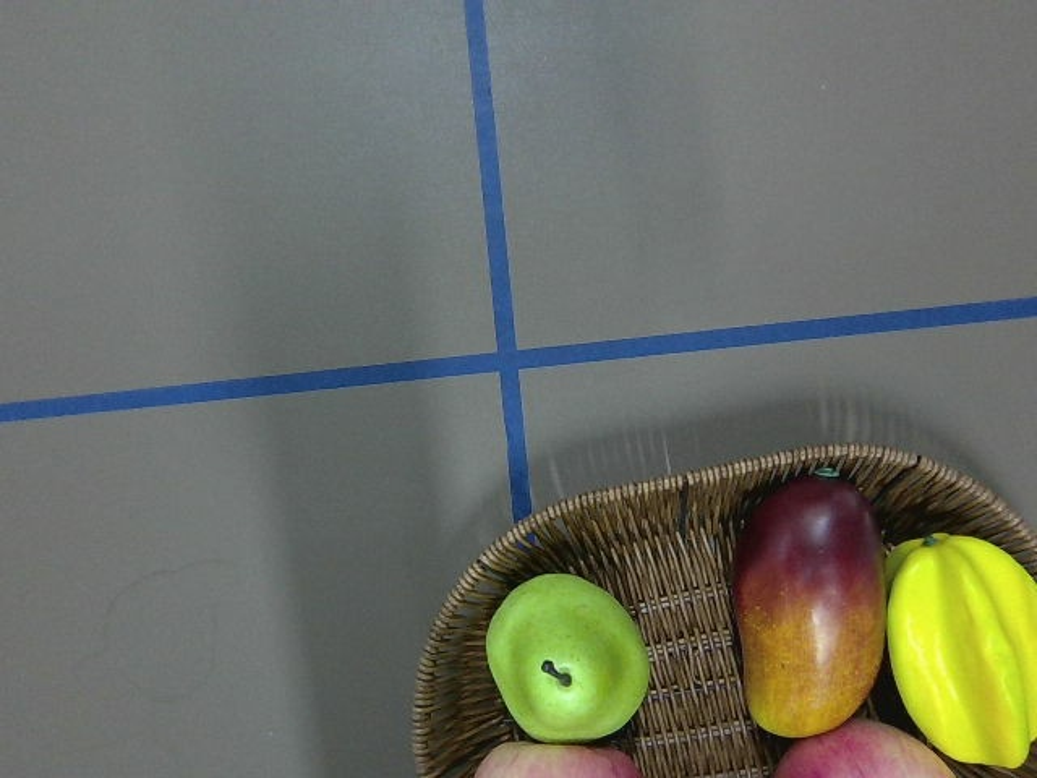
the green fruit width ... 2.7 inches
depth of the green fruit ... 12.4 inches
